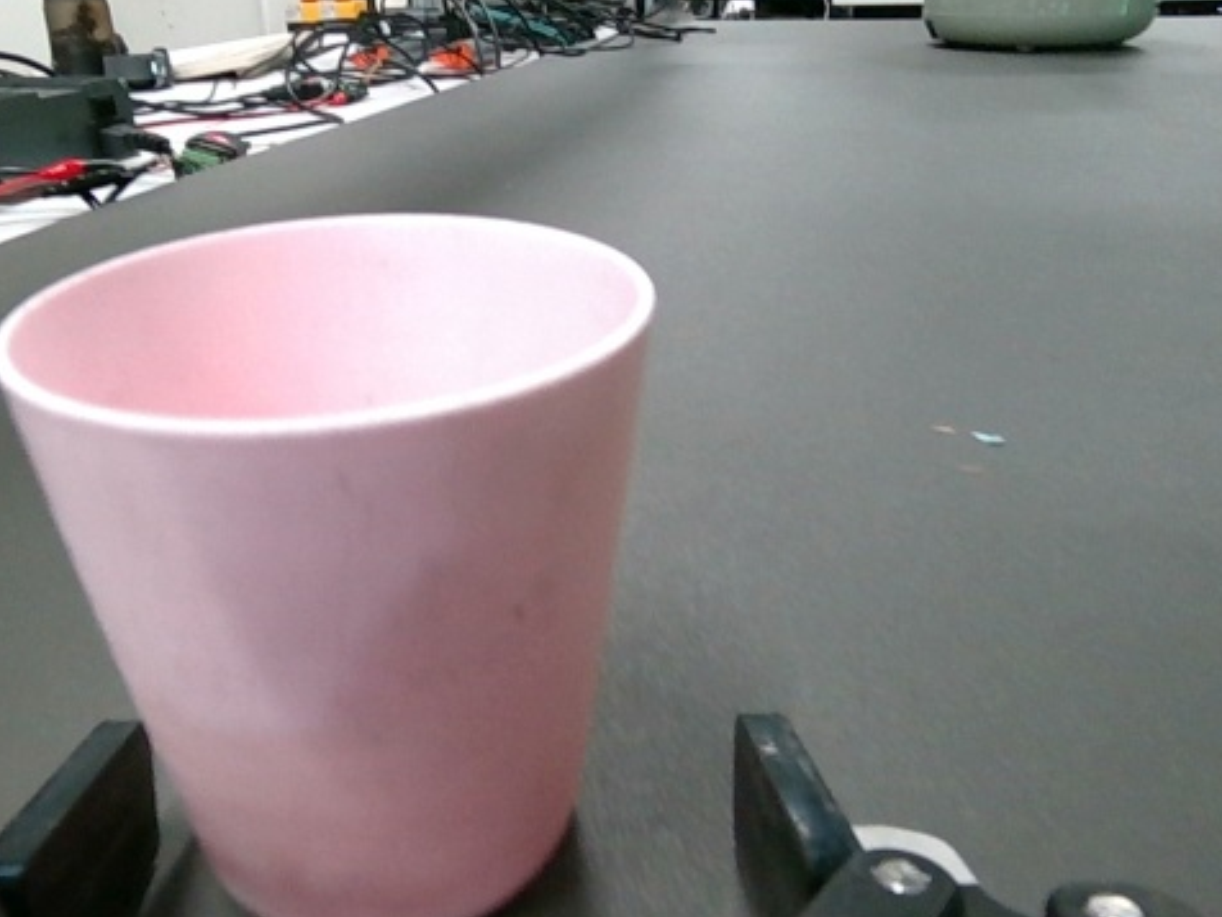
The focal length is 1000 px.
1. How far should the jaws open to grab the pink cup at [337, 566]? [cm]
6.3 centimetres
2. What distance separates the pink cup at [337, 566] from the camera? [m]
0.094 metres
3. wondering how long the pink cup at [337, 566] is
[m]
0.096 metres
